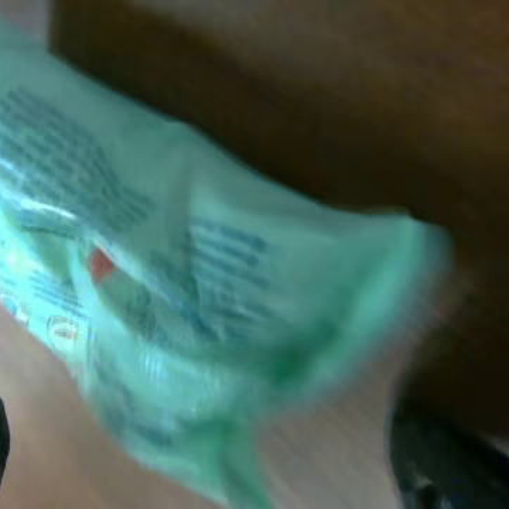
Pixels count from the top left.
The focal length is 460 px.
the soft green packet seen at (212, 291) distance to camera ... 0.09 m.
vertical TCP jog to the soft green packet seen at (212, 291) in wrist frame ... Up by 0.03 m.
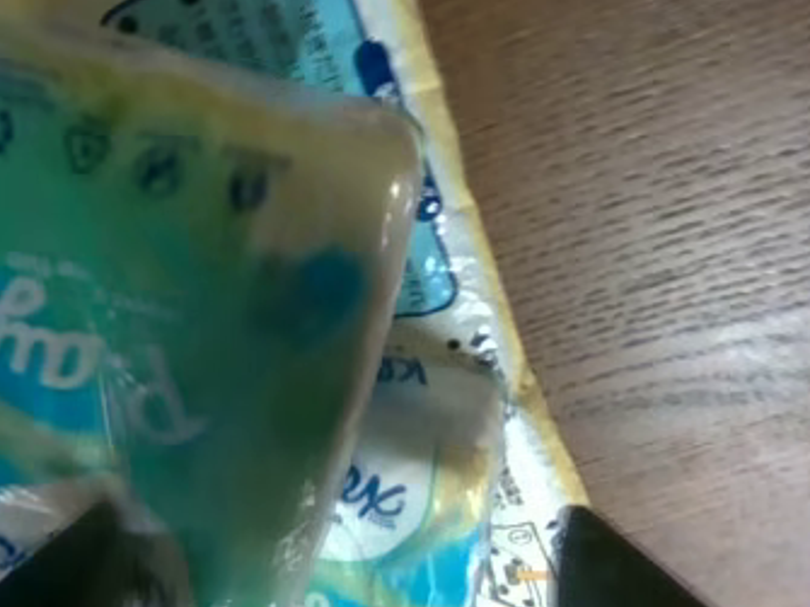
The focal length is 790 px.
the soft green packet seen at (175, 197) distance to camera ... 0.08 m.
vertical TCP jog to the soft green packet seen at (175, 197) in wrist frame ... Up by 0.04 m.
